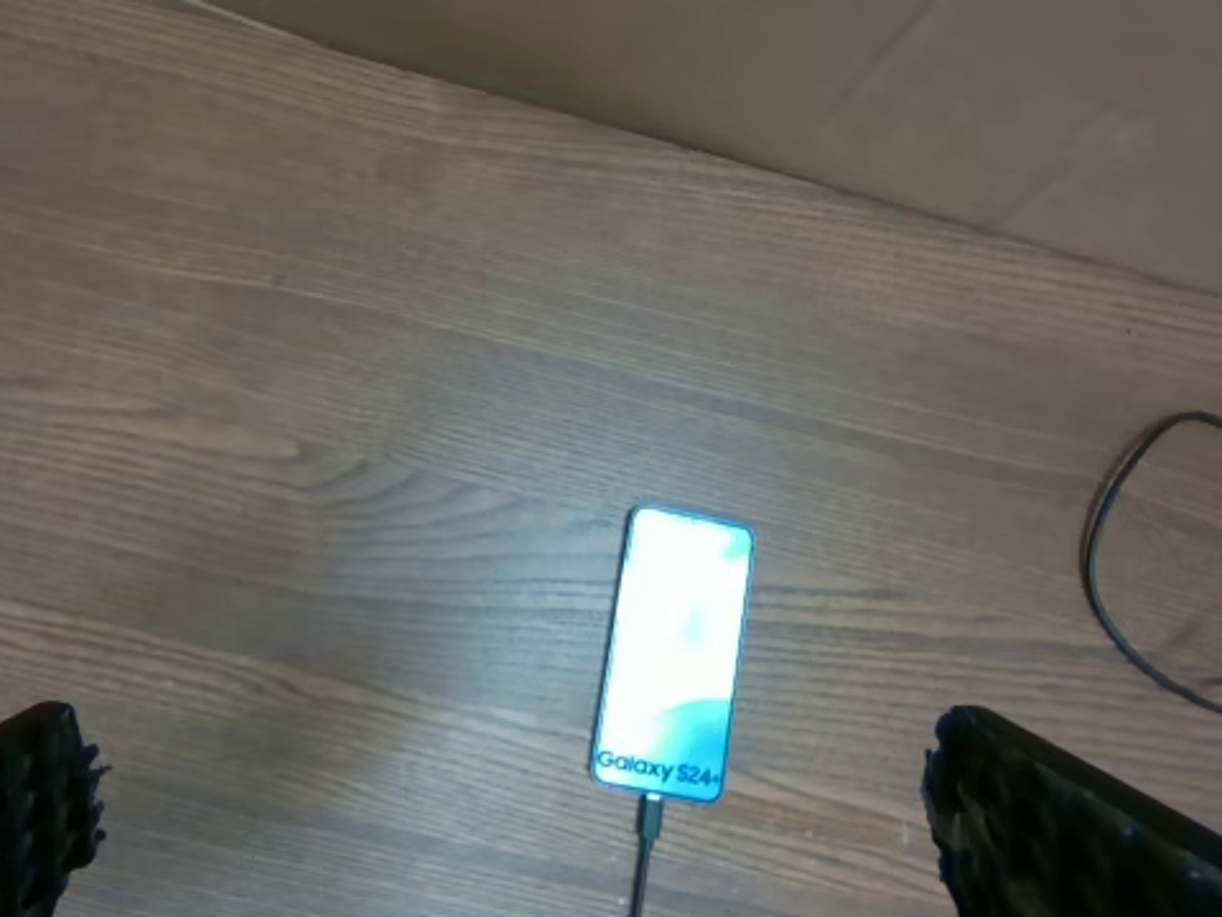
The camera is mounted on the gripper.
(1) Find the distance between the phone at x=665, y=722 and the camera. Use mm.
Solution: 465 mm
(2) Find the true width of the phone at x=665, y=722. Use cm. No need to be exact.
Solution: 7 cm
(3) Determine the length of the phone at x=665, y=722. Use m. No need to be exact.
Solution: 0.16 m
